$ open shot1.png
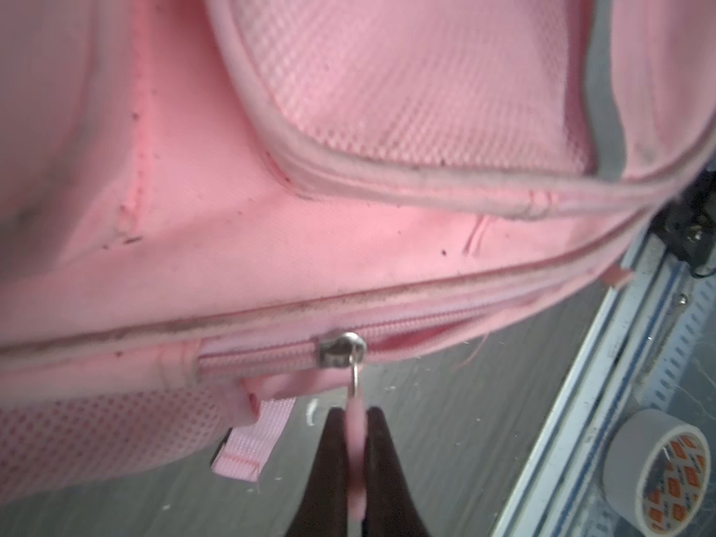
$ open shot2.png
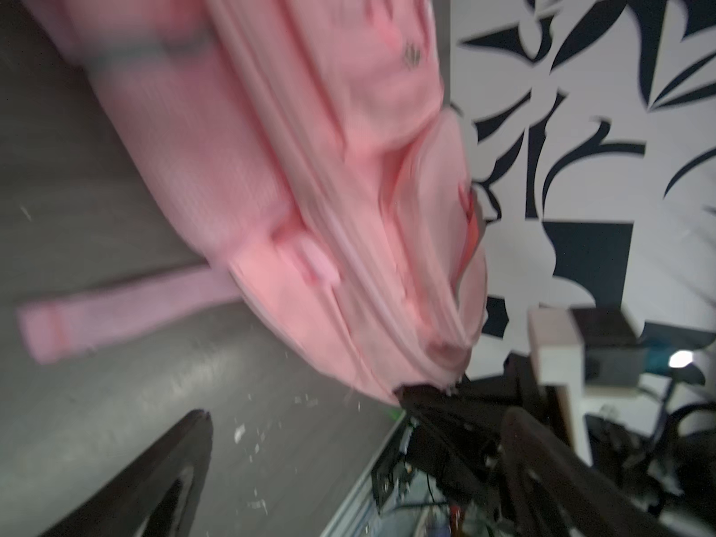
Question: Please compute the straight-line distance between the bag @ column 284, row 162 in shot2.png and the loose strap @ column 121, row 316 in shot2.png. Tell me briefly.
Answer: 12.8 centimetres or so.

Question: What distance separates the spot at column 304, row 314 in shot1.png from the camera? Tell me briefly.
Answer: 8.5 centimetres from the camera.

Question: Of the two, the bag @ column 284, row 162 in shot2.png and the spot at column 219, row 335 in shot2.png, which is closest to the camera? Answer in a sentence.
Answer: The bag @ column 284, row 162 in shot2.png is in front.

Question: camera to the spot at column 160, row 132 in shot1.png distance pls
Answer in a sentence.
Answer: The camera is 6.8 centimetres from the spot at column 160, row 132 in shot1.png.

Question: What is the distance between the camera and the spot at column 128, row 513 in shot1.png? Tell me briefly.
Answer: Roughly 15.9 centimetres.

